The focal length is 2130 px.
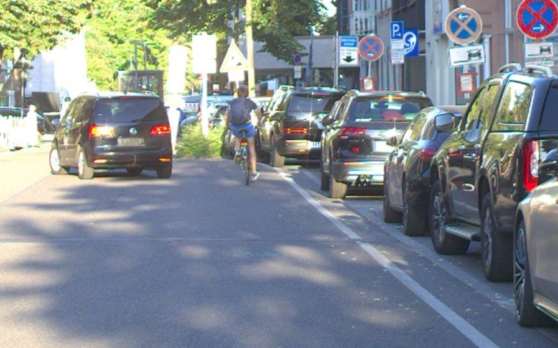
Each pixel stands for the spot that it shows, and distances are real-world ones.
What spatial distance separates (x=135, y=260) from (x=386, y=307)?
4.79 m

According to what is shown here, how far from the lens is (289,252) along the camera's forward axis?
67.0 feet

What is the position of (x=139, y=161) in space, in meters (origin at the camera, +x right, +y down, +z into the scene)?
(-2.62, -0.22, 39.84)

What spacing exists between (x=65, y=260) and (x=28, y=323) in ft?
18.3

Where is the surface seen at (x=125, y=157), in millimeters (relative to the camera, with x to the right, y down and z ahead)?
(-2860, -300, 39607)

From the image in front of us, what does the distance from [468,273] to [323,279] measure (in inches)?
63.8

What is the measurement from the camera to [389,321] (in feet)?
46.3

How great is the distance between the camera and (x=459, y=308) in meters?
15.2

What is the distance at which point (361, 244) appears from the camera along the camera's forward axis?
21.8 m

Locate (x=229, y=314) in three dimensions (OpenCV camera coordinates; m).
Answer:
(-0.34, 0.95, 14.52)

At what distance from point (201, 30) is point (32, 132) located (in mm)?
7285

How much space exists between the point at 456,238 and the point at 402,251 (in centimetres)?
56

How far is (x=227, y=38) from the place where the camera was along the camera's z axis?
56.5 metres

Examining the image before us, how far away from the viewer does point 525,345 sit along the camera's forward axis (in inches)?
504

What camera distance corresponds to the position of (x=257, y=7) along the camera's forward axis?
66756mm

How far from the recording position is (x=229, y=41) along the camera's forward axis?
56381 millimetres

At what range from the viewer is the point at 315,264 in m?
19.1

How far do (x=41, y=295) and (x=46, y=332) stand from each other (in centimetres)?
260
